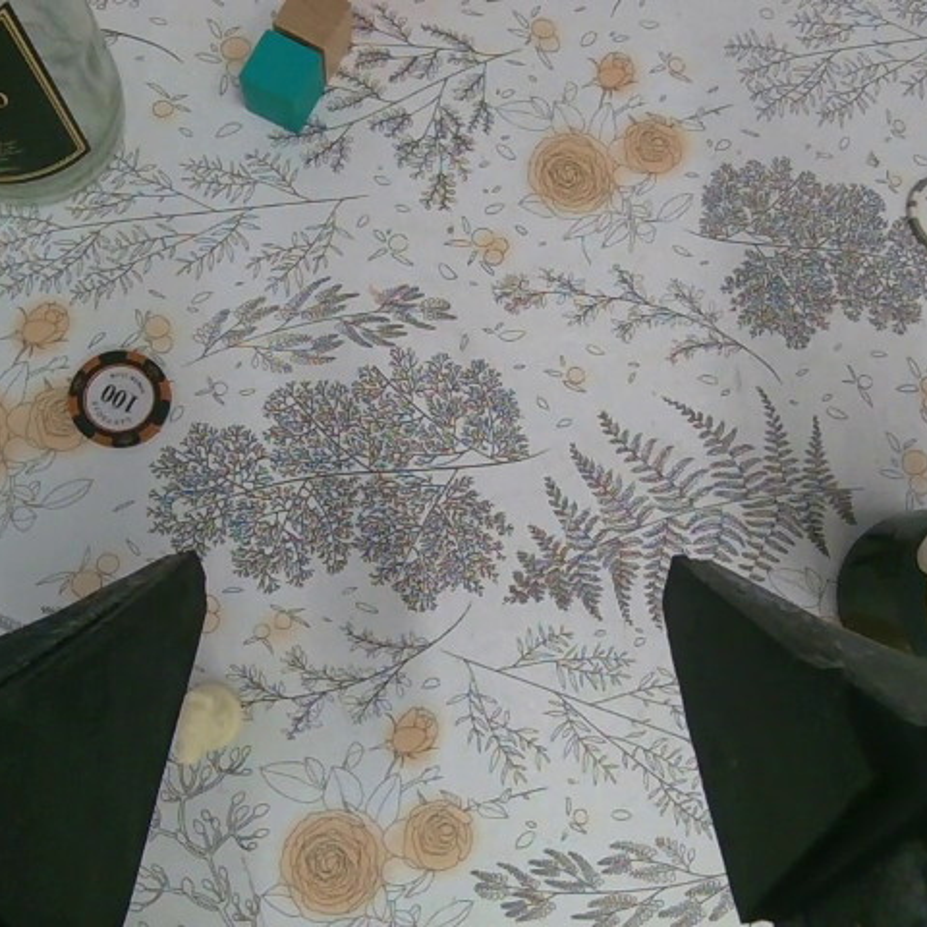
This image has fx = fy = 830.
If tape were laid horizontally from the left edge of the picture, which would it reach only using more tape, the poker chip at pixel (118,400) or the teal cube at pixel (284,76)?
the teal cube
Which side of the teal cube at pixel (284,76) would I tap, left or right as seen in the image, to move it closer to the poker chip at pixel (118,400)?
right
If the photo is trimmed a little at a time from the bottom, which of the teal cube at pixel (284,76) or the poker chip at pixel (118,400) gets cut off first?
the poker chip
